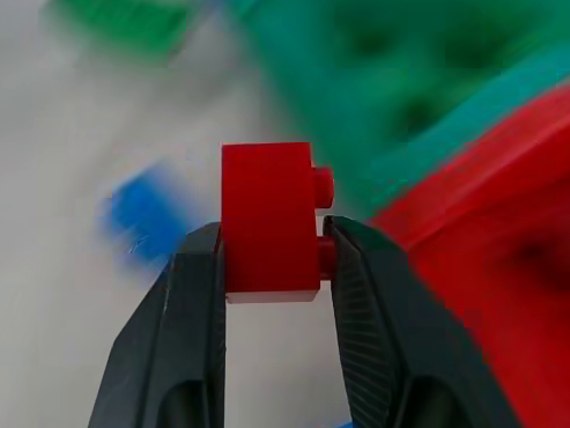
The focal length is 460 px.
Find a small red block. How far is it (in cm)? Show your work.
Pixel: (267, 219)
Endpoints: (277, 142), (277, 301)
Span in pixels = 301 - 142 = 159 px
True span ≈ 3.4 cm
Distance = focal length * true span / span in pixels = 460 * 3.4 / 159 = 9.8 cm
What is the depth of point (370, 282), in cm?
7.0
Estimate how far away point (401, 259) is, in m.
0.075
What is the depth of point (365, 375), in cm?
7.0
